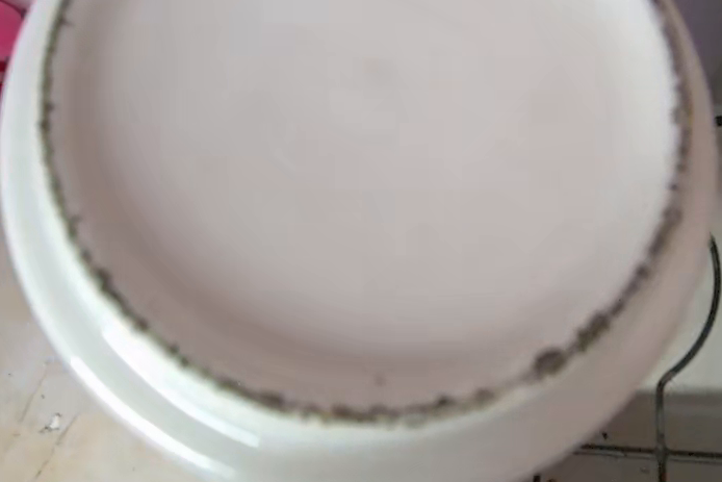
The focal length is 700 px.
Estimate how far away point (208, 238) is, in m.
0.07
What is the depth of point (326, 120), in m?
0.07
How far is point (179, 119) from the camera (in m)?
0.07
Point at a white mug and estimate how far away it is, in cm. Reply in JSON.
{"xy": [358, 131], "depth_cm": 7.4}
